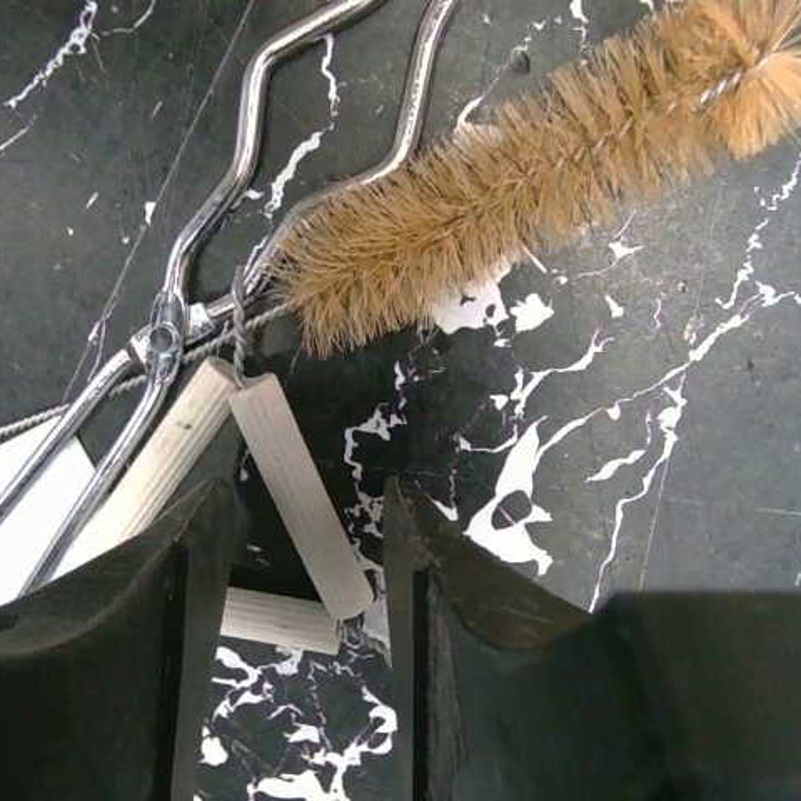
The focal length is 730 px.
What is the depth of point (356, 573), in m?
0.153
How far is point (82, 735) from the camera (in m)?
0.062
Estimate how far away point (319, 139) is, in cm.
13.8
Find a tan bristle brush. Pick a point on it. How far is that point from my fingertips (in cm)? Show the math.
Where the fingertips would meet: pixel (303, 493), depth ≈ 14.9 cm
Tan bristle brush: pixel (731, 70), depth ≈ 12.0 cm
Forward = object depth - fingertip depth = 12.0 - 14.9 = -2.9 cm
Right of the fingertips ≈ 7.3 cm
Down from the fingertips ≈ -7.4 cm
Straight-line distance = sqrt(forward^2 + right^2 + down^2) = sqrt((-2.9)^2 + 7.3^2 + (-7.4)^2) = 10.8 cm
